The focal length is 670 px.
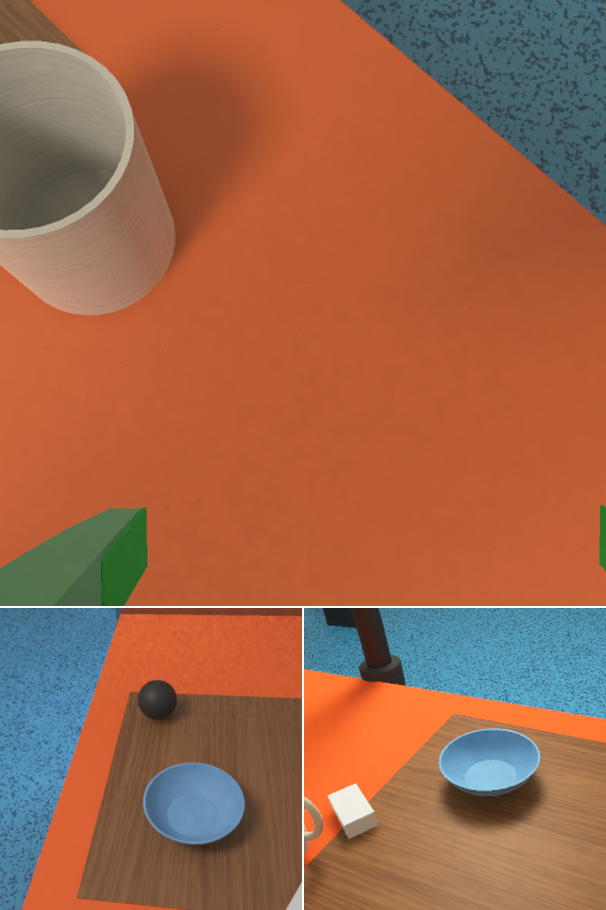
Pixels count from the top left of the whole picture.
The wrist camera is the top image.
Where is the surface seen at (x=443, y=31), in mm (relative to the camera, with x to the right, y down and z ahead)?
(243, -467, 1158)

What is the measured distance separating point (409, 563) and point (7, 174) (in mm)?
266

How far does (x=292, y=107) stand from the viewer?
15.08 inches

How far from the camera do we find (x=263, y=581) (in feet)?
1.026

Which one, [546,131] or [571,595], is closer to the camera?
[571,595]

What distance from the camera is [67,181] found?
0.359 m

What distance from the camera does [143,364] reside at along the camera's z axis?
0.339m

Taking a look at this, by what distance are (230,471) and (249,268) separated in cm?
10.4

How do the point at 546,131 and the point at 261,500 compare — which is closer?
the point at 261,500

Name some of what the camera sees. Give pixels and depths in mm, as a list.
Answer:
- mug (40, 169): 342 mm

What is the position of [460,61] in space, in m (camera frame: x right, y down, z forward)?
(0.268, -0.412, 1.143)

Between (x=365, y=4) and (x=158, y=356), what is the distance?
100.8 centimetres

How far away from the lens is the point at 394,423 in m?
0.335

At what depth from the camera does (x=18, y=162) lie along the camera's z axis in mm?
325

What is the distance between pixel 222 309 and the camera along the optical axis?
0.348 meters

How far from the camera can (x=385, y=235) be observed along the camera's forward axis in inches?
14.30

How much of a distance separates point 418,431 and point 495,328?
68 millimetres
